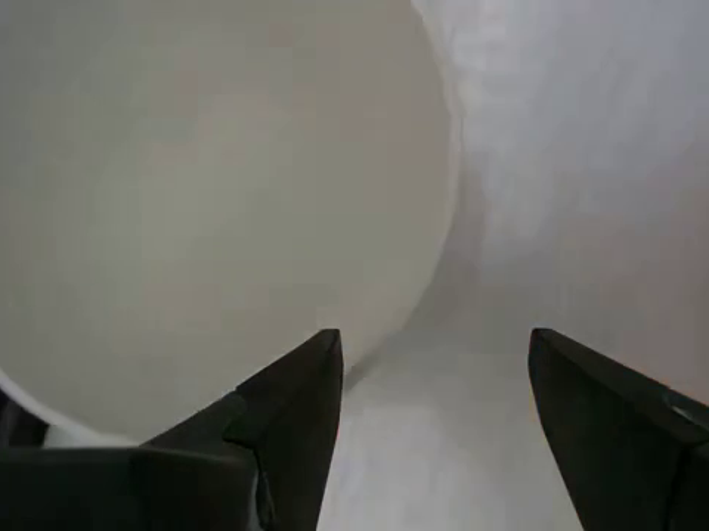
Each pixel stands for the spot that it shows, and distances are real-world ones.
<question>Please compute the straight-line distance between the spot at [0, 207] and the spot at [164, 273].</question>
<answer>Close to 5.5cm.</answer>
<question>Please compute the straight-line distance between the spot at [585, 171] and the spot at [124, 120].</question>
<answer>Close to 18.0cm.</answer>
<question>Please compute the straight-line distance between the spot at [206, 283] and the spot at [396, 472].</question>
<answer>Close to 10.9cm.</answer>
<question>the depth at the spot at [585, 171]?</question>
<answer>The spot at [585, 171] sits about 18.6cm away.</answer>
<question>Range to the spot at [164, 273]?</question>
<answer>The camera is 19.3cm from the spot at [164, 273].</answer>
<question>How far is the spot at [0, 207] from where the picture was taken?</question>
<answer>15.7cm from the camera.</answer>
